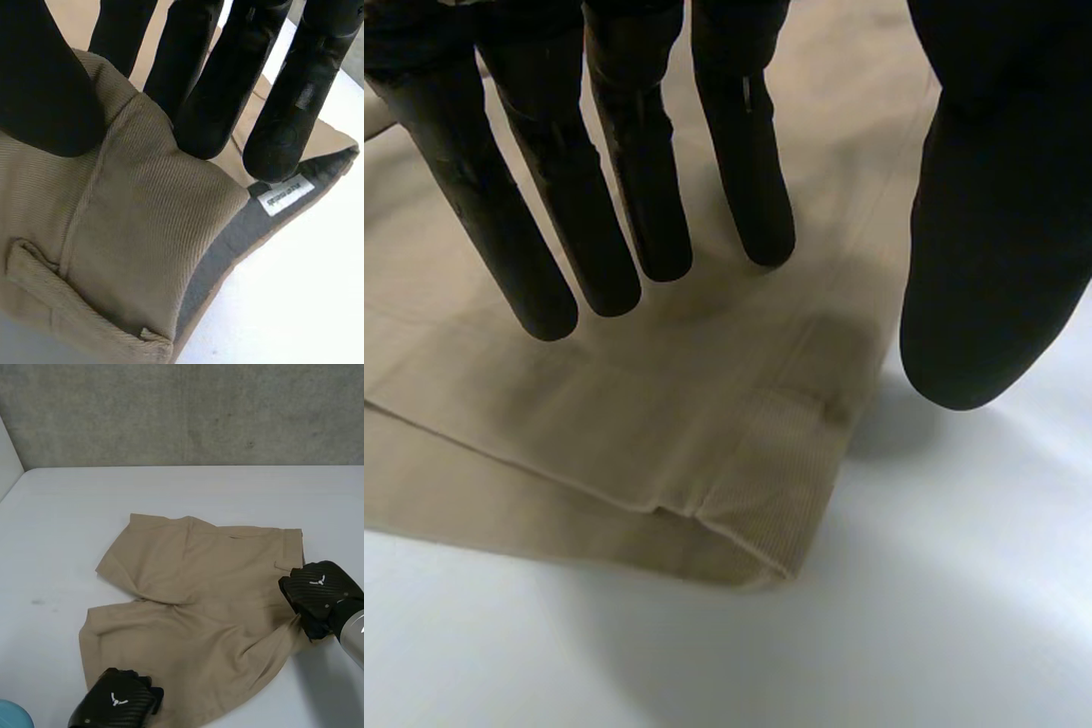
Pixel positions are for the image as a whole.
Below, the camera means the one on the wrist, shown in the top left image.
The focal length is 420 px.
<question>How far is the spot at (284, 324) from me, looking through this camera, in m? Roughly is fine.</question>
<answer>0.24 m</answer>
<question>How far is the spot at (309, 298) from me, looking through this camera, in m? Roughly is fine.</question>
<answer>0.26 m</answer>
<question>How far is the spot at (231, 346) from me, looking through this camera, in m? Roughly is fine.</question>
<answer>0.21 m</answer>
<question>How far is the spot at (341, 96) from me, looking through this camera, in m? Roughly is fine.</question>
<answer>0.61 m</answer>
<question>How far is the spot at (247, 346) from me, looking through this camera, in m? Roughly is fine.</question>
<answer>0.22 m</answer>
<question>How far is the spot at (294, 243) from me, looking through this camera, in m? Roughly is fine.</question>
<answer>0.29 m</answer>
